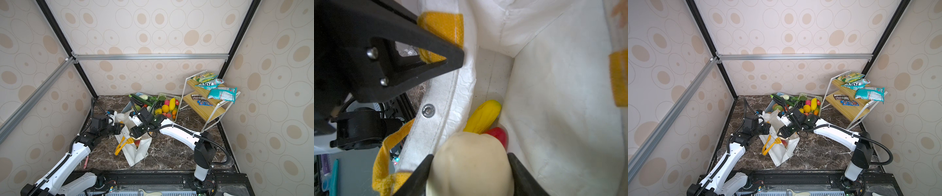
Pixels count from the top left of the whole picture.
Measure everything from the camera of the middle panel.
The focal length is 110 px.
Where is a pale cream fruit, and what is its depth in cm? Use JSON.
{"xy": [467, 169], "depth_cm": 6.7}
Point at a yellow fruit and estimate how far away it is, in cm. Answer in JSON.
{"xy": [484, 117], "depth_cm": 24.4}
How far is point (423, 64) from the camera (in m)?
0.099
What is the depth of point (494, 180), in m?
0.067
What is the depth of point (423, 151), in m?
0.105
